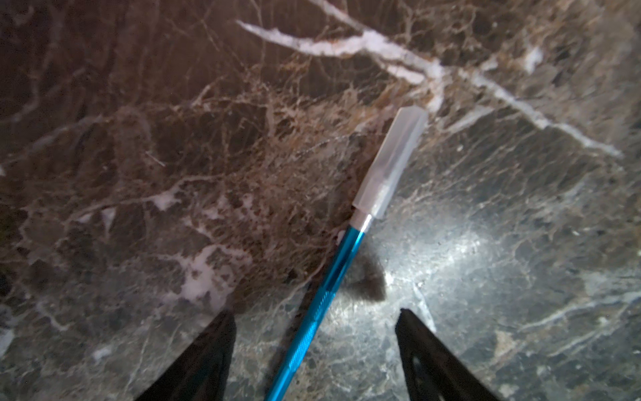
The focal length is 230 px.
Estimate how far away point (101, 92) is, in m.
0.08
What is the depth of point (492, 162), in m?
0.10
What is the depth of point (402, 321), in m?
0.09
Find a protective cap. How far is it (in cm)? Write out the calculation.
Location: (377, 188)
Edge pixels: (377, 153), (405, 166)
Apparent span = √((405 - 377)² + (166 - 153)²) = 31 px
Actual span ≈ 1.1 cm
Distance from the camera = focal length · actual span / apparent span = 230 · 1.1 / 31 = 8.2 cm
